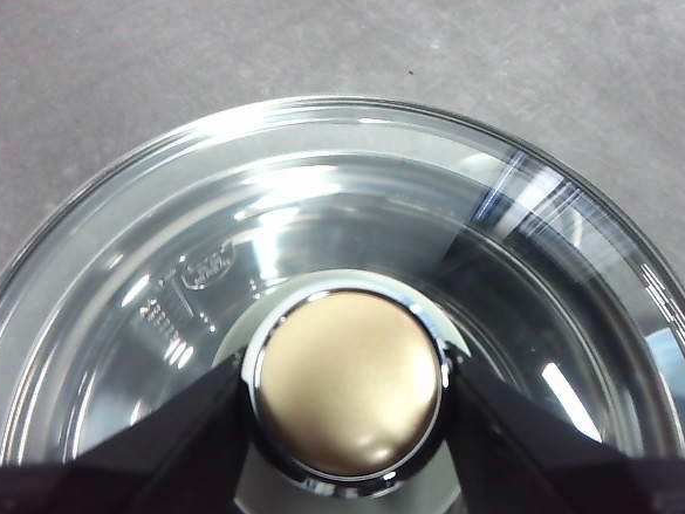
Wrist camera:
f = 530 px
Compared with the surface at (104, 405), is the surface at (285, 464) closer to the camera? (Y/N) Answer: Y
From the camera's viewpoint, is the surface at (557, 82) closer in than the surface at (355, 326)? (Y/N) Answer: N
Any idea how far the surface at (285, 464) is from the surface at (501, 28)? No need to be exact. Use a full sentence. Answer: Measured in 3D, the distance from the surface at (285, 464) to the surface at (501, 28) is 49 centimetres.
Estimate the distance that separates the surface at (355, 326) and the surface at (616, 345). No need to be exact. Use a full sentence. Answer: Measured point to point, the surface at (355, 326) and the surface at (616, 345) are 10 centimetres apart.
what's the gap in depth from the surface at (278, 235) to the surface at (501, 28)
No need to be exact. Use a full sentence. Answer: The depth offset of the surface at (501, 28) relative to the surface at (278, 235) is 29 centimetres.
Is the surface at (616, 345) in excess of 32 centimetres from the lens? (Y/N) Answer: N
